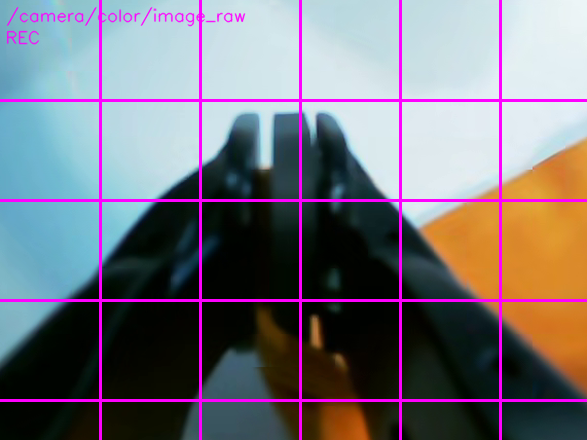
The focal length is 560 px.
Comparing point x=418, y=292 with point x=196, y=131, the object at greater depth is point x=196, y=131.
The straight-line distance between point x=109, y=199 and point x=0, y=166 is 7.1 centimetres.
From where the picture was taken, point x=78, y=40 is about 34.0 centimetres away.
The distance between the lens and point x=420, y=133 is 31.0 centimetres.
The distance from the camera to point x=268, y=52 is 32.9 centimetres.
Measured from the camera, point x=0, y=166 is 32.0 centimetres away.
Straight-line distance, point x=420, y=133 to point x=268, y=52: 10.2 centimetres.
